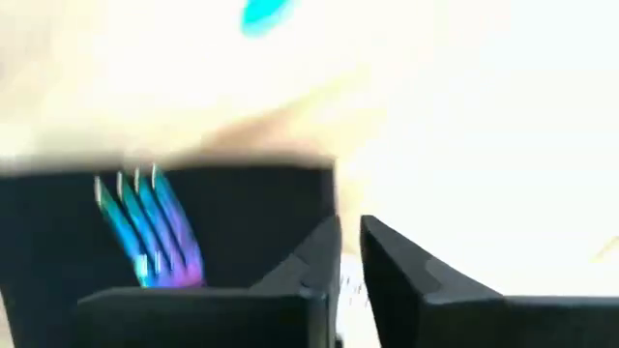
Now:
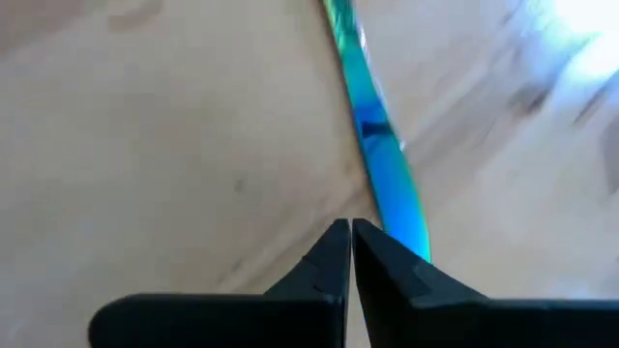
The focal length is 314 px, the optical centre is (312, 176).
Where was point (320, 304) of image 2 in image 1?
on the gripper
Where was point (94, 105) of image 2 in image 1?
out of view
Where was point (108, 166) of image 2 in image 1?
out of view
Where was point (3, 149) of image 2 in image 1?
out of view
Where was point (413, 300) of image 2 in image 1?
on the gripper
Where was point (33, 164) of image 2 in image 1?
out of view
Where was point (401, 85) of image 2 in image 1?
out of view
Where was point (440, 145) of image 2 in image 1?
out of view
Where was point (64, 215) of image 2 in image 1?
out of view
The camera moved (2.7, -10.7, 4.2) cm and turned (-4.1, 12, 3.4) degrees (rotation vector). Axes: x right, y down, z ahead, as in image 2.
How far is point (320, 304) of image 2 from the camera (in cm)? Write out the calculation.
In image 1: it moves with the camera, so can't triangulate
Depth ~ 3.5 cm
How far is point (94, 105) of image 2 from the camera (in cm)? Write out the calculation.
In image 1: out of view, so can't triangulate
Depth ~ 9.0 cm
